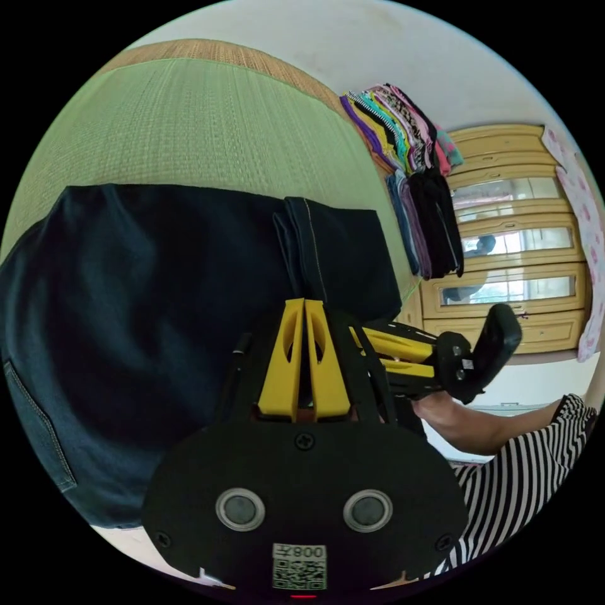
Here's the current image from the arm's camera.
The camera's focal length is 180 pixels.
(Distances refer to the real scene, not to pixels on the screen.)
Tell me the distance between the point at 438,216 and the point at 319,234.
29.4 inches
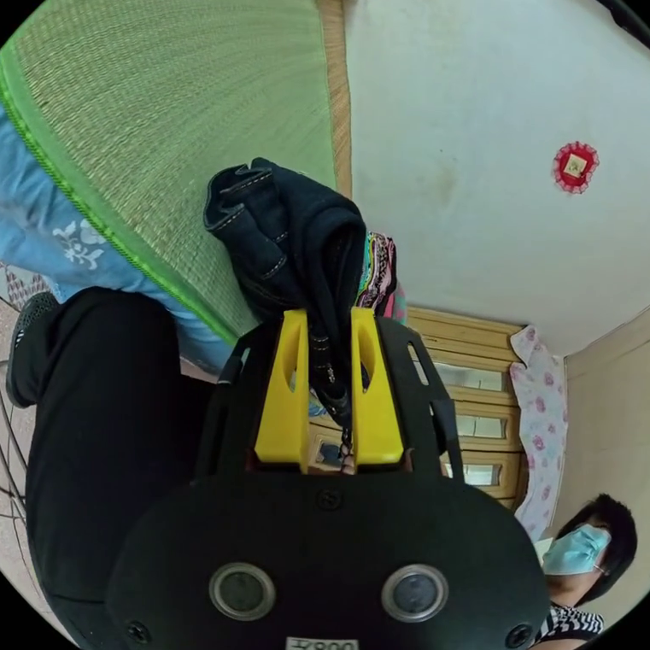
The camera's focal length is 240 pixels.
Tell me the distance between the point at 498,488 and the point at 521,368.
49.4 inches
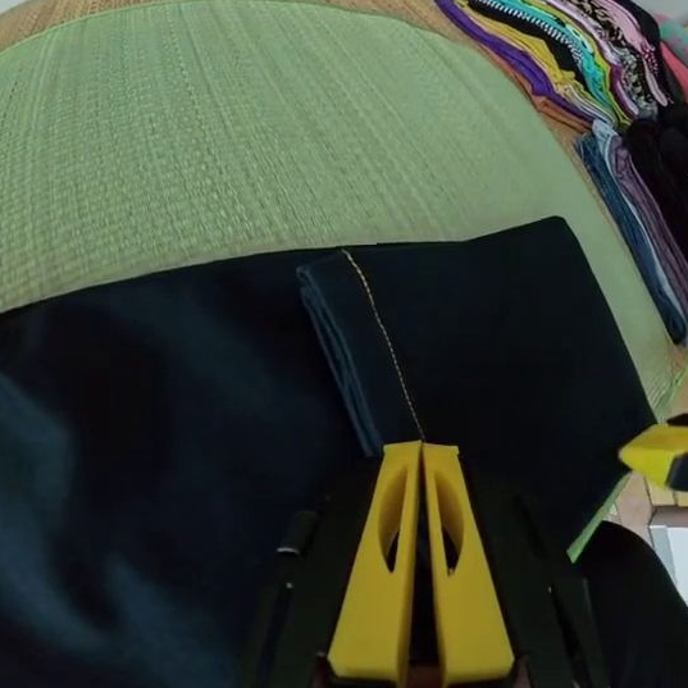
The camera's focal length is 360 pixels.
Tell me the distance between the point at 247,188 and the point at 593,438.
16.0 inches
